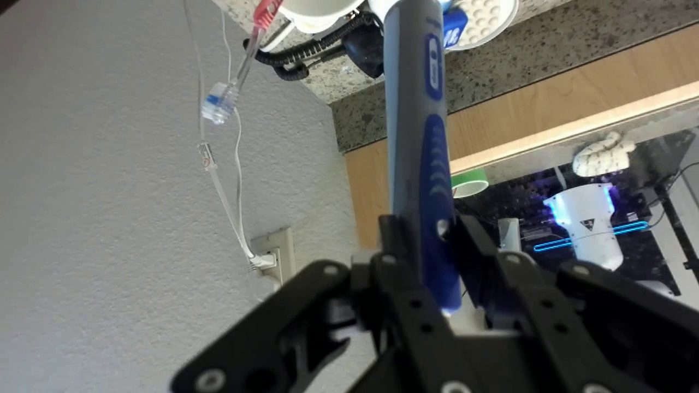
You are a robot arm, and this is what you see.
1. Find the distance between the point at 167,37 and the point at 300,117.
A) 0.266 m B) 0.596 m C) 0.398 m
C) 0.398 m
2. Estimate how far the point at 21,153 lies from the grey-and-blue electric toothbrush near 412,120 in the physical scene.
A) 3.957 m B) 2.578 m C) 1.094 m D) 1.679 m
C) 1.094 m
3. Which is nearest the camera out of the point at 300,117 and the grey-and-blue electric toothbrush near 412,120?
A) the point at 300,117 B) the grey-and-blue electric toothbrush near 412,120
B) the grey-and-blue electric toothbrush near 412,120
